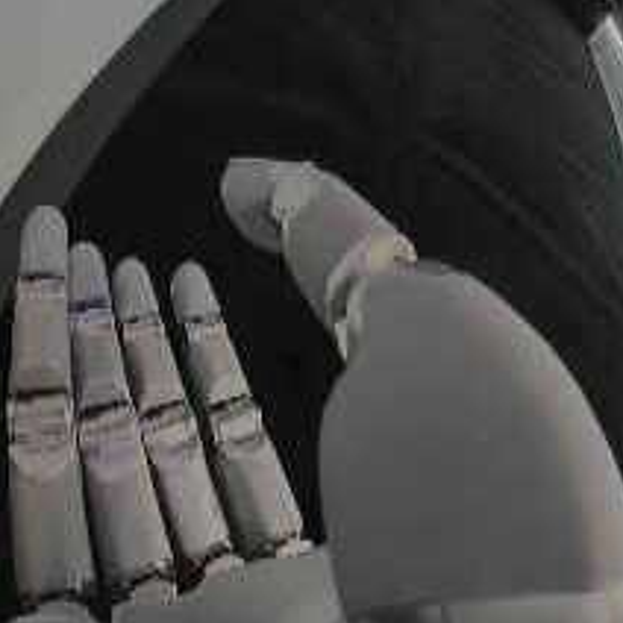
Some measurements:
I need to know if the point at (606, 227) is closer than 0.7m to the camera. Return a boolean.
False
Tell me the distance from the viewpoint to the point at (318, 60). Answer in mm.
Approximately 938mm.
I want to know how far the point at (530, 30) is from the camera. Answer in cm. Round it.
Its depth is about 166cm.
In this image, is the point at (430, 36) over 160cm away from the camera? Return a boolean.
False
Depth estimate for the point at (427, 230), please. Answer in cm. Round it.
89cm.
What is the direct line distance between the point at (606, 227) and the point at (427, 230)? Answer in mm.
Somewhere around 1015mm.
